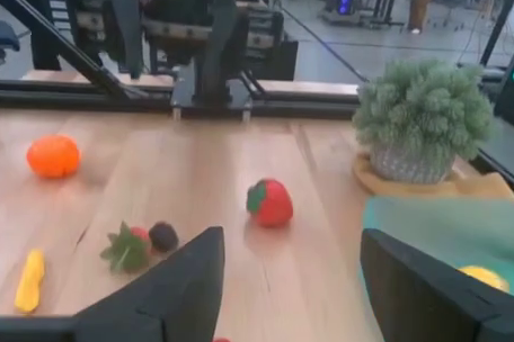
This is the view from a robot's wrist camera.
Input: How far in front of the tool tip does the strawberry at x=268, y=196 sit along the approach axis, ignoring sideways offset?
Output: approximately 22.8 cm
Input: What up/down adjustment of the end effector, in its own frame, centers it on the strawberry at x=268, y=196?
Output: 7.1 cm down
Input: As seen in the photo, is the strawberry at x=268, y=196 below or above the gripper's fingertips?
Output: above
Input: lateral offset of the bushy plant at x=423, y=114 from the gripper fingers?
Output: 15.7 cm to the right
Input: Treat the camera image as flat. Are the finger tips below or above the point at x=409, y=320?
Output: above
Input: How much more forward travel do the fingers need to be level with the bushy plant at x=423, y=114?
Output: approximately 27.3 cm
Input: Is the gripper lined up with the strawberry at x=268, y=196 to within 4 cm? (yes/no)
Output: no
